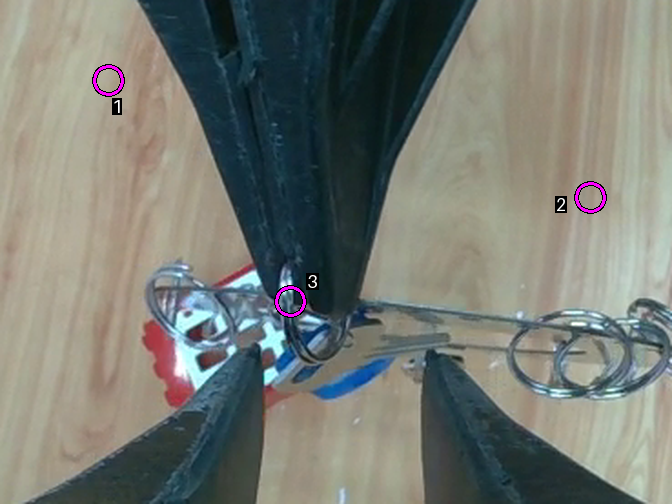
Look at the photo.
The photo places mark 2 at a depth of 39.1 centimetres.
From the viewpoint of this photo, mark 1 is 48.7 centimetres away.
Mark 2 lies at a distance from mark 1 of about 29.4 centimetres.
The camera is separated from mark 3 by 13.2 centimetres.
